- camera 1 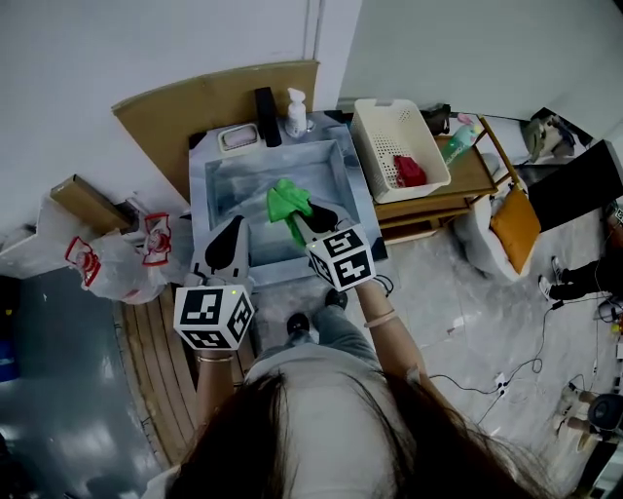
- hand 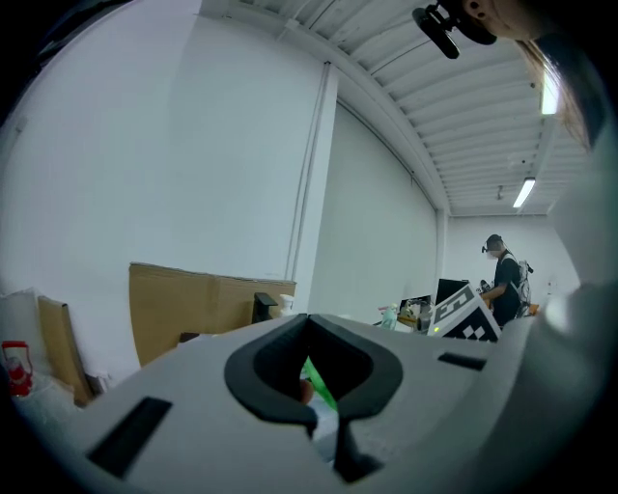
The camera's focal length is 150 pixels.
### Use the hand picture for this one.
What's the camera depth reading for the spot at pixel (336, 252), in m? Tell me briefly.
1.016 metres, roughly.

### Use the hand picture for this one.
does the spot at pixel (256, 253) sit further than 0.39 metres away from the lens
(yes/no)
Yes.

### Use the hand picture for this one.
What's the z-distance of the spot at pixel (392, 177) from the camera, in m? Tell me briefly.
Estimated at 1.541 metres.

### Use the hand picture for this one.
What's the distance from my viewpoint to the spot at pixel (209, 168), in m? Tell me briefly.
0.432 metres from the camera.

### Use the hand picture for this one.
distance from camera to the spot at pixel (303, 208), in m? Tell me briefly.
Roughly 0.636 metres from the viewpoint.

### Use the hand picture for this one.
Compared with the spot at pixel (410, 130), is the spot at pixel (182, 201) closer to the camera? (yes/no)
Yes.

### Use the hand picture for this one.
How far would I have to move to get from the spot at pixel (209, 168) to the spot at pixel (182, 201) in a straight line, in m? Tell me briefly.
0.152 metres

